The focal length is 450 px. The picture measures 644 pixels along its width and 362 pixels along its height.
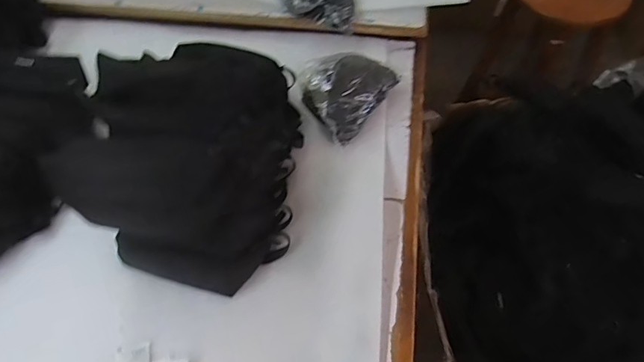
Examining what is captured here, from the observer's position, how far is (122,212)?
492 mm

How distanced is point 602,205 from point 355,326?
56.0 cm

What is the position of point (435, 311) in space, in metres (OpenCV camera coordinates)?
(0.176, 0.203, 0.701)

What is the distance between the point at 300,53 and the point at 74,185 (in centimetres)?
45.8

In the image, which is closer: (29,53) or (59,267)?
(59,267)

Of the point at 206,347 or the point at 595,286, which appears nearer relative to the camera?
the point at 206,347

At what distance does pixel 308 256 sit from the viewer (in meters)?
0.556

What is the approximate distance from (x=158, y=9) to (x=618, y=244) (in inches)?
36.18

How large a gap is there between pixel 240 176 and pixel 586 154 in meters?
0.641

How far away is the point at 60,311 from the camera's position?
533 millimetres

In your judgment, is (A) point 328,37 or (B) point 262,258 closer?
(B) point 262,258

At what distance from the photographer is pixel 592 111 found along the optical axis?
0.799 metres

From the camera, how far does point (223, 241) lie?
1.642ft

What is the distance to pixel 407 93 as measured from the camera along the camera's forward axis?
28.91 inches

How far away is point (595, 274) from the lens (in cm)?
80.9

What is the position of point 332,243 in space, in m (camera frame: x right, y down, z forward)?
(0.013, 0.078, 0.561)

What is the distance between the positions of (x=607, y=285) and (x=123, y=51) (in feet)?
3.123

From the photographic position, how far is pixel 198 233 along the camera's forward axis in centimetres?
48.9

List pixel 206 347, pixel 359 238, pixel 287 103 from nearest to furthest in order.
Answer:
pixel 206 347
pixel 359 238
pixel 287 103

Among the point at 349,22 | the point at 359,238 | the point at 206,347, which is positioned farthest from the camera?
the point at 349,22

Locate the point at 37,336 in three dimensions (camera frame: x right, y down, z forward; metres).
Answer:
(-0.331, 0.182, 0.515)

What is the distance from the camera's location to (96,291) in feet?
1.797

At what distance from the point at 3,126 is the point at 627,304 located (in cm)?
99.7
